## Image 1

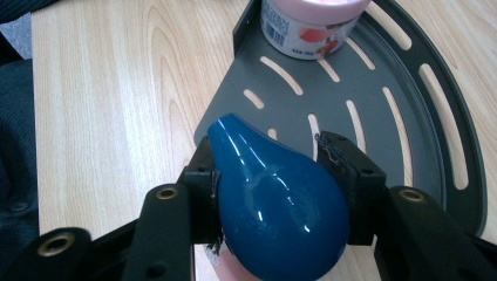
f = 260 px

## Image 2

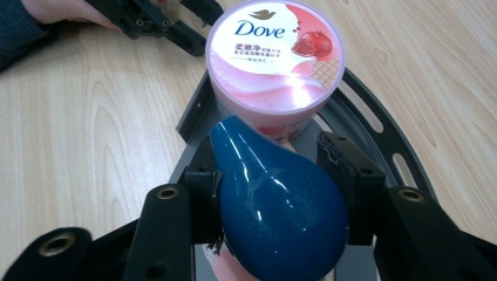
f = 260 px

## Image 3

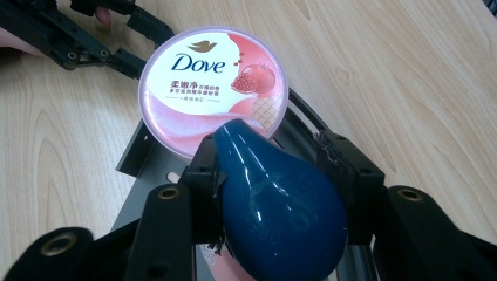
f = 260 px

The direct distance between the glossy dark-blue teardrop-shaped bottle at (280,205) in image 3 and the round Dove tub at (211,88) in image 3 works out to 4.4 inches.
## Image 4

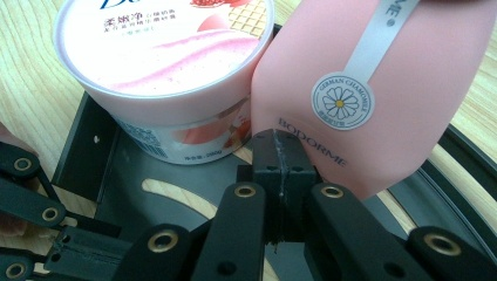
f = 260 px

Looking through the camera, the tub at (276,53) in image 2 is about 6.9 inches away.
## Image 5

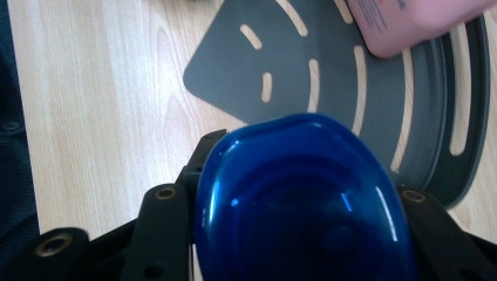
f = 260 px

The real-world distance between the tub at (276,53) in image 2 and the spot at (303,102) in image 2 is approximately 1.6 inches.
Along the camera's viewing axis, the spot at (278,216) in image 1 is 2.7 inches out.
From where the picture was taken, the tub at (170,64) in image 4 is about 3.9 inches away.
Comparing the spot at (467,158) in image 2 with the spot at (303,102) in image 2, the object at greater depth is the spot at (467,158) in image 2.
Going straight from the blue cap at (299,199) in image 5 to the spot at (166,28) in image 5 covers 8.0 inches.
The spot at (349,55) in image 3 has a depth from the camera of 10.2 inches.
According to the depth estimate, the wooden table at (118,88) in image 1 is 9.6 inches from the camera.
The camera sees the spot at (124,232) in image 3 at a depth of 2.6 inches.
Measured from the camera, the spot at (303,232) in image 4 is 3.1 inches away.
